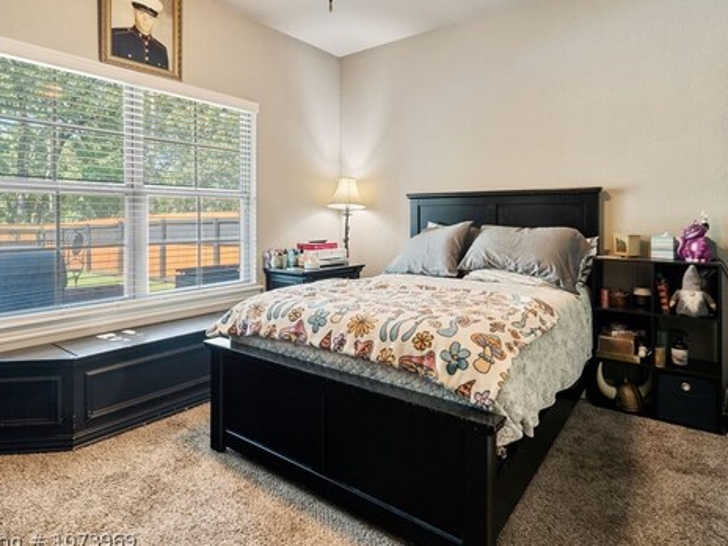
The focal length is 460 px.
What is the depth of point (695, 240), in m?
2.717
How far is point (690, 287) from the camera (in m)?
2.682
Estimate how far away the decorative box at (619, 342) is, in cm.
290.4
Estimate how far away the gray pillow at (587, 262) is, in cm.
297.0
